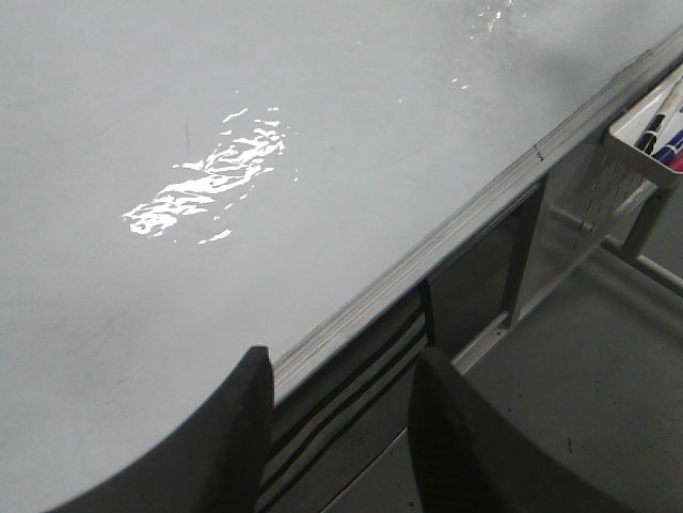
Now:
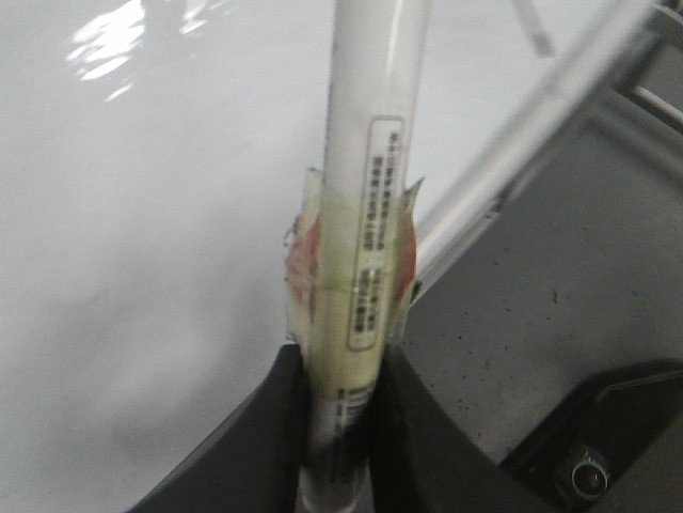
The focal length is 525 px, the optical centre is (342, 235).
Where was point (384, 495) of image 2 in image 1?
on the gripper
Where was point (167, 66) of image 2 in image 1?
[297, 93]
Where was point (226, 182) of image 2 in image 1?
[319, 168]
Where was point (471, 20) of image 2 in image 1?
[473, 101]
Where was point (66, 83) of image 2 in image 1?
[245, 91]
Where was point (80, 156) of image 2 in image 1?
[243, 132]
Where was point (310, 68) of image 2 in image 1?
[375, 110]
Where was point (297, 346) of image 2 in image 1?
on the gripper
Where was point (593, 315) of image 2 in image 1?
[611, 469]
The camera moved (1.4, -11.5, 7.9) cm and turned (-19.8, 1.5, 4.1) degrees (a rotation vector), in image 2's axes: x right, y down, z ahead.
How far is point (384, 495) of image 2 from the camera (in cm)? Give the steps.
Same point in image 1: it moves with the camera, so can't triangulate
Estimated depth ≈ 9.2 cm
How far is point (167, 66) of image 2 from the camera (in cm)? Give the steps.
Same point in image 1: (297, 93)
Lens distortion: small
With the camera's turn undone = (297, 93) rotated by (19.8, -1.5, -4.1) degrees = (255, -127)
Disparity in y = -127 - 66 = -193 px
Pixels from centre = -127 - 235 = -362 px
Depth = (focal length * move down - pixels from centre * move ahead) / disparity = (525 * (-11.5) - (-362) * 7.9) / (-193) = (-6037.5 - (-2859.8)) / (-193) = -3177.7 / (-193) = 16.5 cm
